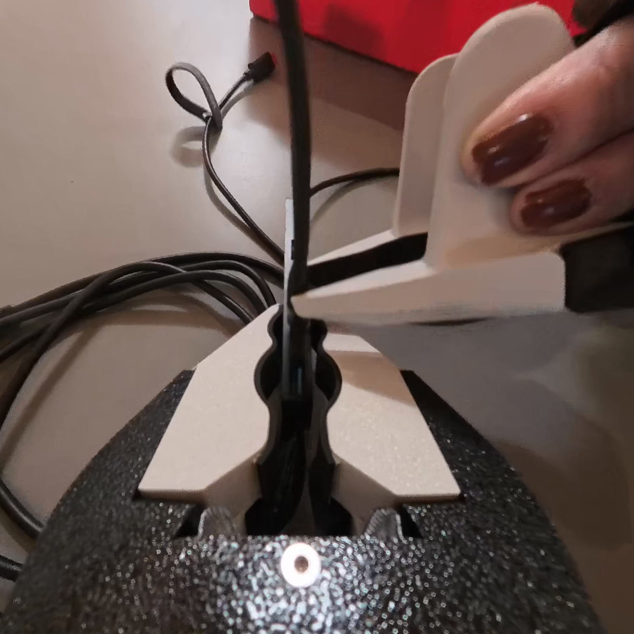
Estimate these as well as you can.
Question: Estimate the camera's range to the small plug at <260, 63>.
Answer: 253 millimeters.

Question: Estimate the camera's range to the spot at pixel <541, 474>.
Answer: 153 millimeters.

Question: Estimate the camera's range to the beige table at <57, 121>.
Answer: 208 millimeters.

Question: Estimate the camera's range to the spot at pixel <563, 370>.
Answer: 183 millimeters.

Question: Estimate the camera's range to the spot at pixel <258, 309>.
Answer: 160 millimeters.

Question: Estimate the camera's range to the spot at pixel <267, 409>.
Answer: 80 millimeters.

